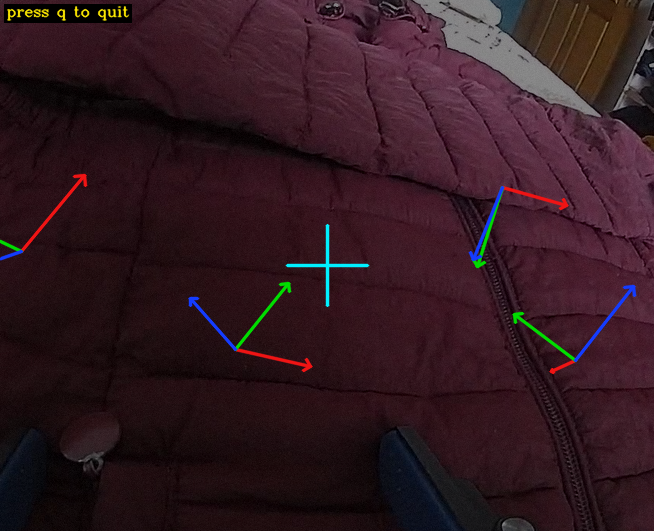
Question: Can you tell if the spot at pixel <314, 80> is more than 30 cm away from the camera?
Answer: No

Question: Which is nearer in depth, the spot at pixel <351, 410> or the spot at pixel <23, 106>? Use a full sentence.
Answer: Between the spot at pixel <351, 410> and the spot at pixel <23, 106>, the one that comes first in depth is the spot at pixel <351, 410>.

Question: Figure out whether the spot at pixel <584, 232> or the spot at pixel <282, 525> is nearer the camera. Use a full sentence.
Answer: Of the spot at pixel <282, 525> and the spot at pixel <584, 232>, the camera is closer to the spot at pixel <282, 525>.

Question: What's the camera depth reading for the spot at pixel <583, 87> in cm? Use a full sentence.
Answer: The spot at pixel <583, 87> sits 245.3 cm from the camera.

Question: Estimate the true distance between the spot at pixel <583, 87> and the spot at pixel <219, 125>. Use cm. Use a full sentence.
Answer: A string stretched from the spot at pixel <583, 87> to the spot at pixel <219, 125> would measure 297.9 cm.

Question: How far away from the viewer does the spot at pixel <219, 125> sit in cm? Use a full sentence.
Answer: The camera sees the spot at pixel <219, 125> at a depth of 19.0 cm.

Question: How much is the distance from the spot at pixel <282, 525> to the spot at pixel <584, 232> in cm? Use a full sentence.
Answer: As the crow flies, the spot at pixel <282, 525> to the spot at pixel <584, 232> is 22.6 cm.

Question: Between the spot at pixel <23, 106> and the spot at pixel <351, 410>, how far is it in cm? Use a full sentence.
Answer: Measured in 3D, the distance from the spot at pixel <351, 410> to the spot at pixel <23, 106> is 17.6 cm.

